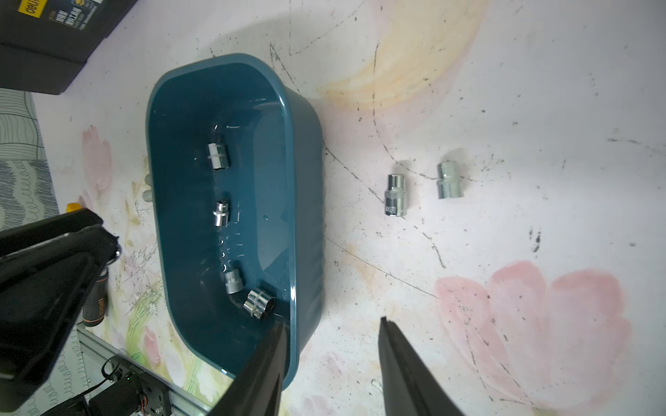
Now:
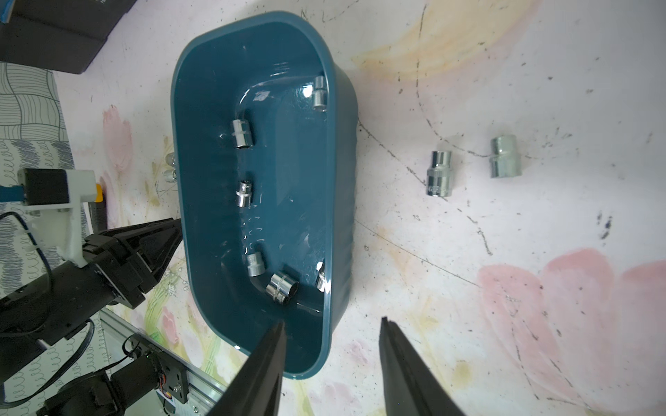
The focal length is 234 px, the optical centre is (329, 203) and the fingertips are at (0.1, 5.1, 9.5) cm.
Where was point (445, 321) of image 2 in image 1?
[409, 330]
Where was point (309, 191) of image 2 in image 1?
[283, 210]
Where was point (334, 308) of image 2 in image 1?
[300, 323]
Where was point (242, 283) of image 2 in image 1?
[221, 301]
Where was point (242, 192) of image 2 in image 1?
[218, 212]
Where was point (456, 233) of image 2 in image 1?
[414, 248]
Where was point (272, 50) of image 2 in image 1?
[239, 85]
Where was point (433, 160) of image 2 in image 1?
[389, 183]
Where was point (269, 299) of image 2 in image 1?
[247, 315]
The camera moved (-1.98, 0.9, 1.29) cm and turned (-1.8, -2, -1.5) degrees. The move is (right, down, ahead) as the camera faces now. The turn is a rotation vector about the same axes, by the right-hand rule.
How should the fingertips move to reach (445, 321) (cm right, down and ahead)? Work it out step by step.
Same point in image 1: (409, 330)
Lens distortion: small
Corrected for the turn = (409, 330) rotated by (1.8, 2, 1.5) degrees = (414, 324)
Disparity in x = 414 − 445 = -31 px
Pixels from centre = 414 − 329 = 85 px
Depth = (focal length × move right − pixels from centre × move ahead) / disparity = (234 × (-1.98) − 85 × 1.29) / (-31) = (-463.32 − 109.65) / (-31) = -572.97 / (-31) = 18.5 cm
Right of the camera ≈ 9.3 cm
Down from the camera ≈ 8.7 cm
From the fingertips = (right, down, depth) − fingertips = (9.3, 8.7, 18.5) − (0.1, 5.1, 9.5) = (9.2, 3.6, 9.0) cm
Between the fingers? no
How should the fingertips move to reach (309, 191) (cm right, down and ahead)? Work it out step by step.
Same point in image 1: (283, 210)
Lens distortion: small
Corrected for the turn = (283, 210) rotated by (1.8, 2, 1.5) degrees = (291, 202)
Disparity in x = 291 − 309 = -18 px
Pixels from centre = 291 − 329 = -38 px
Depth = (focal length × move right − pixels from centre × move ahead) / disparity = (234 × (-1.98) − (-38) × 1.29) / (-18) = (-463.32 − (-49.02)) / (-18) = -414.3 / (-18) = 23.0 cm
Right of the camera = (x − centre x) × depth / focal length = (309 − 329) × 23.0 / 234 = -2.0 cm
Down from the camera = (y − centre y) × depth / focal length = (191 − 203) × 23.0 / 234 = -1.2 cm
From the fingertips = (right, down, depth) − fingertips = (-2.0, -1.2, 23.0) − (0.1, 5.1, 9.5) = (-2.1, -6.3, 13.5) cm
Between the fingers? no
